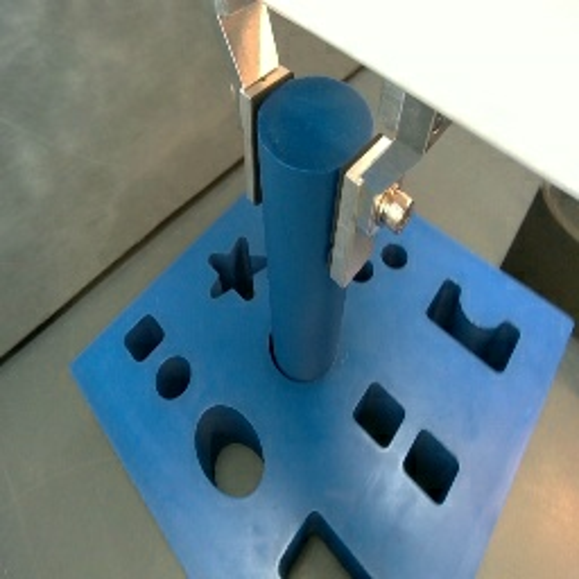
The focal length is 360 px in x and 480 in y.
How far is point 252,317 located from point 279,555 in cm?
10.8

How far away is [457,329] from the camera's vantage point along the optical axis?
239 mm

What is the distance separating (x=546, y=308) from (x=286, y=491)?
186mm

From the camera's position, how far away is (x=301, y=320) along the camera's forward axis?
0.17 m

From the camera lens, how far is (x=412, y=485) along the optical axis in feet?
0.60

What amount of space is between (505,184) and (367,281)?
0.685 ft

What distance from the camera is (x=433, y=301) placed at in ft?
0.78

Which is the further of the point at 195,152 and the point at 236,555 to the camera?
the point at 195,152

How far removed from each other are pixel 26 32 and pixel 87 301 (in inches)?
6.81

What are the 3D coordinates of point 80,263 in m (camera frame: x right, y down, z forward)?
(-0.179, -0.019, 0.312)

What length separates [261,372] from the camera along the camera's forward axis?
0.22 meters

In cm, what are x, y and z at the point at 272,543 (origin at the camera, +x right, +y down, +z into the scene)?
(-0.5, 9.4, 17.5)

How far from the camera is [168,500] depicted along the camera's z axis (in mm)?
187

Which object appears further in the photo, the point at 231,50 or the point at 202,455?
the point at 202,455

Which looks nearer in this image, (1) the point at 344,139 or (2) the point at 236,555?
(1) the point at 344,139

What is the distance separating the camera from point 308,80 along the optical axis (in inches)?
5.29

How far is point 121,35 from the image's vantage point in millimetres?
323

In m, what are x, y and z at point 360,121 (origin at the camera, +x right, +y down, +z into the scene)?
(0.028, -0.045, 0.125)

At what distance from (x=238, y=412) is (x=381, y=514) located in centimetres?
8.8

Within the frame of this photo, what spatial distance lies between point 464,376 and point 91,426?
0.849 feet

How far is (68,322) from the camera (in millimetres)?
307

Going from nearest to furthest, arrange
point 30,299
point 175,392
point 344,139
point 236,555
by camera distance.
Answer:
1. point 344,139
2. point 236,555
3. point 175,392
4. point 30,299

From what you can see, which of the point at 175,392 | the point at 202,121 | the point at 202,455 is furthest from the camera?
the point at 202,121
